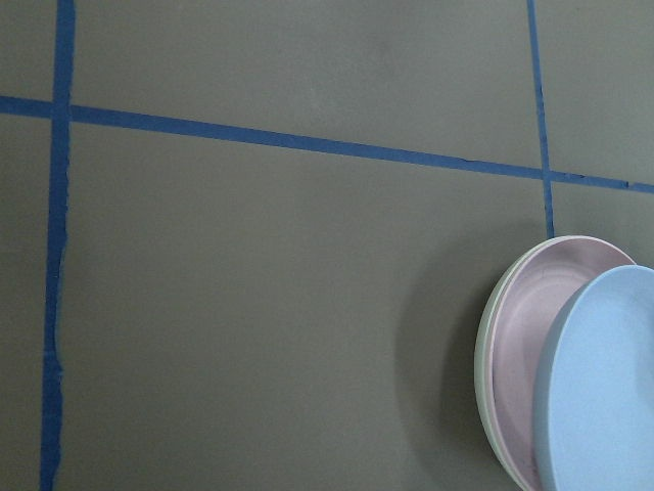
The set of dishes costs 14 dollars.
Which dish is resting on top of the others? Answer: The light blue dish is on top of the pink one.
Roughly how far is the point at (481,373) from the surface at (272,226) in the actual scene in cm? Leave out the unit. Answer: 19.2
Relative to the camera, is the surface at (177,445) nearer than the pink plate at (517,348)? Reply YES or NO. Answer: YES
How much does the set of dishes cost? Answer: 14 dollars
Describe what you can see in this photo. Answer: A plain grey-brown surface is marked with crossing lines of blue tape. A few round, plate-like dishes in light blue, pink and a pale greenish colour are piled up at the lower right, partly cut off by the edge of the photo. The rest of the surface is empty.
